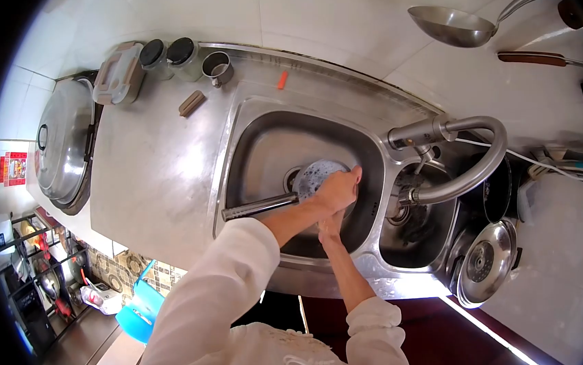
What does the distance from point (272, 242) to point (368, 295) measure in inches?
9.28

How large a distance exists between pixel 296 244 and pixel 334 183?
68.1cm

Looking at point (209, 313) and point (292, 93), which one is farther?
point (292, 93)

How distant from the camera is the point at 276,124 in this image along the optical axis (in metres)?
0.637

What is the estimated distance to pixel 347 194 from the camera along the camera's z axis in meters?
0.413

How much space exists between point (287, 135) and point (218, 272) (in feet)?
1.687

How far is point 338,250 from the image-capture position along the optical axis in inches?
16.19

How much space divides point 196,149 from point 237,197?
197 mm

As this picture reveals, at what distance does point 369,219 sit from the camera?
0.552 meters

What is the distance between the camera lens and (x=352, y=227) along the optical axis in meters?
0.628

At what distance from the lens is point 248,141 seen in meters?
0.604

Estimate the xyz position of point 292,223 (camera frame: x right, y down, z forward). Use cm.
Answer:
(0.1, 6.4, 33.0)

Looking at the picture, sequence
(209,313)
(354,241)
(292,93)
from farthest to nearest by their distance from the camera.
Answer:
(354,241) > (292,93) > (209,313)

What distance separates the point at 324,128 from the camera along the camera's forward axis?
0.658 metres

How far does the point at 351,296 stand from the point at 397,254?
1.288 ft

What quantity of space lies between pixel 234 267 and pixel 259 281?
40 millimetres

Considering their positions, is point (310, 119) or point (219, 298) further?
point (310, 119)

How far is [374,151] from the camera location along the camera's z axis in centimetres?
54.3

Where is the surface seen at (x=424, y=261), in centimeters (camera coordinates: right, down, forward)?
(44.7, 26.9, 57.5)

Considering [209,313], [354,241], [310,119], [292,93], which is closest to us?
[209,313]

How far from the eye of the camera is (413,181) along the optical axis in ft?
2.073

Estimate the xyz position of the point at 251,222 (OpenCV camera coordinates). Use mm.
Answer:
(-58, 57, 298)
